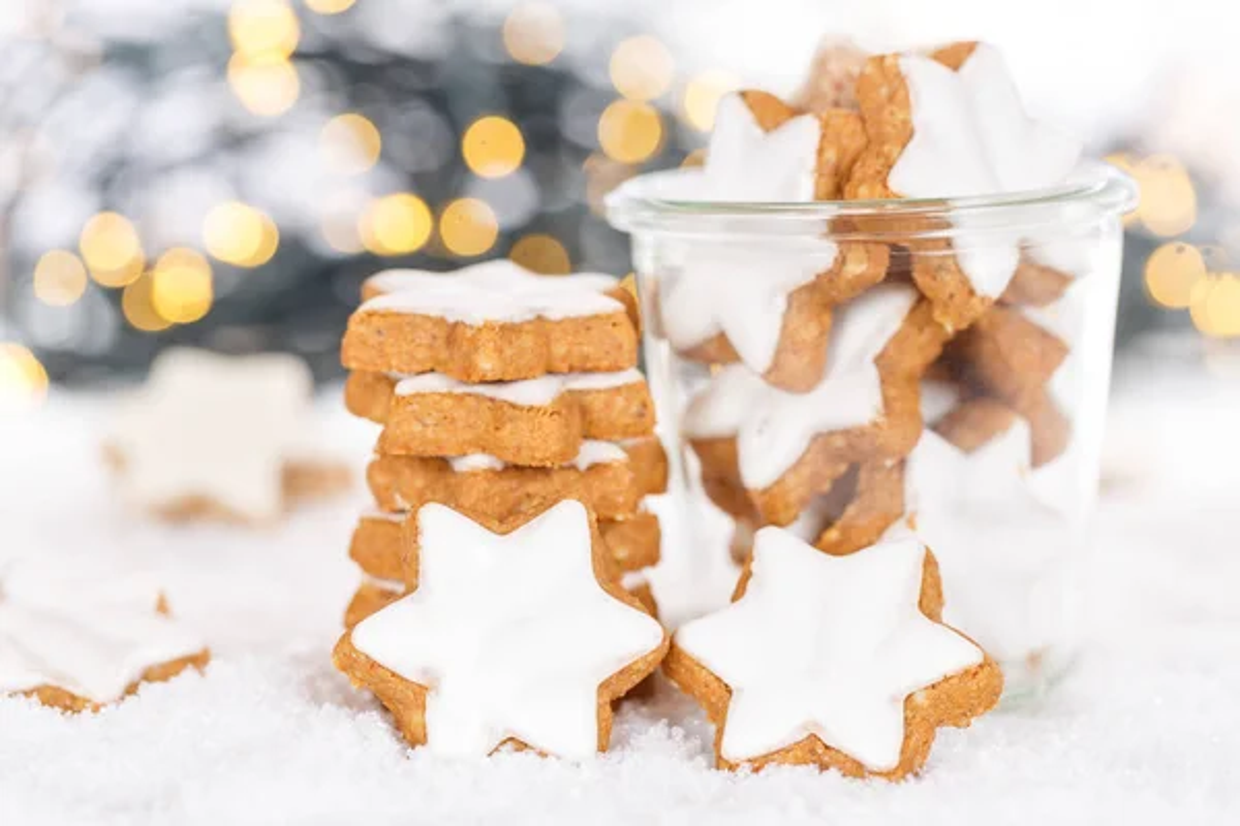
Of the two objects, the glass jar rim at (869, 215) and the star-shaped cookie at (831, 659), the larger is the glass jar rim.
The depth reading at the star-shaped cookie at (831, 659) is 39.4 centimeters.
